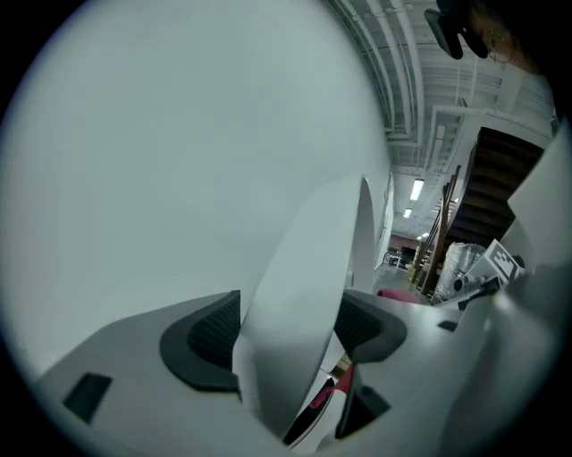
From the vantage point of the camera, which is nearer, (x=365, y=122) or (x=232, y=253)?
(x=232, y=253)

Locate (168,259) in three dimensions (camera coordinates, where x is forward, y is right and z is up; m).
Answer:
(0.189, -0.206, -0.055)

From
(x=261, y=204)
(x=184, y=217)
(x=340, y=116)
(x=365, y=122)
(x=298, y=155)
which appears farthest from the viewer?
(x=365, y=122)

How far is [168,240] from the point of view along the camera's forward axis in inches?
7.32

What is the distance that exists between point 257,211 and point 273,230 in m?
0.075

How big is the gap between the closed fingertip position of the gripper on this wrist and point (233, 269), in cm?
22.7

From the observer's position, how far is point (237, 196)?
26.4 centimetres

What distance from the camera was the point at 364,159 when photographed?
31.23 inches

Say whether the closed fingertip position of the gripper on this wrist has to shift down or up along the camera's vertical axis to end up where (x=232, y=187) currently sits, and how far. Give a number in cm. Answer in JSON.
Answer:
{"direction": "up", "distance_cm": 13.3}

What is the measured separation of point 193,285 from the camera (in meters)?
0.230

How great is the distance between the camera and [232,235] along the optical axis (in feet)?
0.905

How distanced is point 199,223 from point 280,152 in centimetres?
25.3

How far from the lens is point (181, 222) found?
198 millimetres

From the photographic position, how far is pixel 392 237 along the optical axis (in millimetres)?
5176

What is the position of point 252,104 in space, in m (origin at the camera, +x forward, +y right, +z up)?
(0.223, -0.071, 0.263)

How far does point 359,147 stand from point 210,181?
0.871 m

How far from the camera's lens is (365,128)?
2.431 ft

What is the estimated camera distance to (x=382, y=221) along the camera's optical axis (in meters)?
2.000

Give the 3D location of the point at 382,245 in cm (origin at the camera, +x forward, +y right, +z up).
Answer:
(277.3, 227.3, -42.8)

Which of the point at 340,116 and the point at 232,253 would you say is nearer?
the point at 232,253

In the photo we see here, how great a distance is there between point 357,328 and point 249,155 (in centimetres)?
31.1

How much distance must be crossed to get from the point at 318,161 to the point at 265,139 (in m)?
0.230

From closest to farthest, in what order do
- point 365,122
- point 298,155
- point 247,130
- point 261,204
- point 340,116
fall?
point 247,130 < point 261,204 < point 298,155 < point 340,116 < point 365,122

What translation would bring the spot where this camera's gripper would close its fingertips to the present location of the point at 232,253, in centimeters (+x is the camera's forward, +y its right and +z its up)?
(17.5, -12.5, -0.3)

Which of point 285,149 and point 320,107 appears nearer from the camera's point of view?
point 285,149

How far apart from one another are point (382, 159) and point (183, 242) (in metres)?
1.869

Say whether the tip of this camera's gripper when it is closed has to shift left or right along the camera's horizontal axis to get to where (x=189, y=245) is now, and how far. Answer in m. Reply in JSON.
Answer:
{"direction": "left", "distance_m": 0.183}
